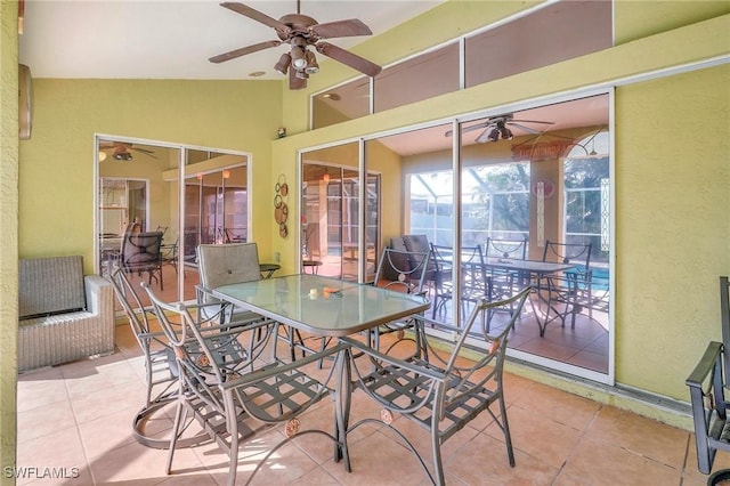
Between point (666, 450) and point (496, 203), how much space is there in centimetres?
279

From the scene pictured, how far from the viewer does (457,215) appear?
3.38 m

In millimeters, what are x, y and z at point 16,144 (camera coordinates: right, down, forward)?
(-1031, -292, 1067)

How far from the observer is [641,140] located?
2357mm

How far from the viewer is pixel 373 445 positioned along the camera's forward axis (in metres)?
2.05

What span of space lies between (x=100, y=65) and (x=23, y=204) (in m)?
1.53

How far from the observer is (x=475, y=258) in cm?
402

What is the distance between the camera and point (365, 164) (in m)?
4.28

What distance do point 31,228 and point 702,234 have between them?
17.7 ft

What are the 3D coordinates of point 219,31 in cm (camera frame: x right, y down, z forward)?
(-136, -198, 338)

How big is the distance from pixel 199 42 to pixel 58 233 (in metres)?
2.37

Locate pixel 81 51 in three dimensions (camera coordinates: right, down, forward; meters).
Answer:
(-2.47, -1.66, 3.14)

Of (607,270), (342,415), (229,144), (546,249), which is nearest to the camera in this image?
(342,415)

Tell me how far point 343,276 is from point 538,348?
10.1ft

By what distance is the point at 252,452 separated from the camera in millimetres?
1998

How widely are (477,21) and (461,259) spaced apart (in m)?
2.14

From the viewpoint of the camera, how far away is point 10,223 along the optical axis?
3.44 feet

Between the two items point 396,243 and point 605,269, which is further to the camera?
point 396,243

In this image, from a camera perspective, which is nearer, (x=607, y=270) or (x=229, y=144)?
(x=607, y=270)

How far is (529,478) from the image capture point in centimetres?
179

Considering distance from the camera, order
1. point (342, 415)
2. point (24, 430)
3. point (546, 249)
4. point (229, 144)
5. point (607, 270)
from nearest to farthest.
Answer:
1. point (342, 415)
2. point (24, 430)
3. point (607, 270)
4. point (546, 249)
5. point (229, 144)

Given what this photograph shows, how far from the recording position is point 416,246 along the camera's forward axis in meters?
5.04

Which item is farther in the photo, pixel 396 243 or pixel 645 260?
pixel 396 243
